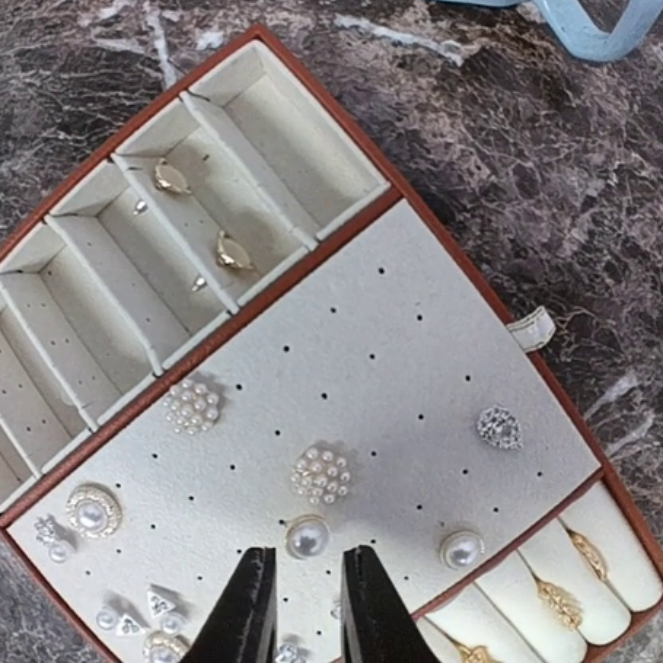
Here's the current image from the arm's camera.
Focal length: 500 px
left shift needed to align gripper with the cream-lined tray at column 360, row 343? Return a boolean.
false
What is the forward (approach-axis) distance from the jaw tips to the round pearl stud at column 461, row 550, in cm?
Roughly 1.3 centimetres.
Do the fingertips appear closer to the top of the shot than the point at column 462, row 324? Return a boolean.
False.
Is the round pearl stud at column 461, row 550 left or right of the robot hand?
The round pearl stud at column 461, row 550? right.
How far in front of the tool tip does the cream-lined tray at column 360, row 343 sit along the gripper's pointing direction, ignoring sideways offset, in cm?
4.0 centimetres more.
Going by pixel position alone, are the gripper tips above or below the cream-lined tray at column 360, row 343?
The gripper tips appear below the cream-lined tray at column 360, row 343 in the image.
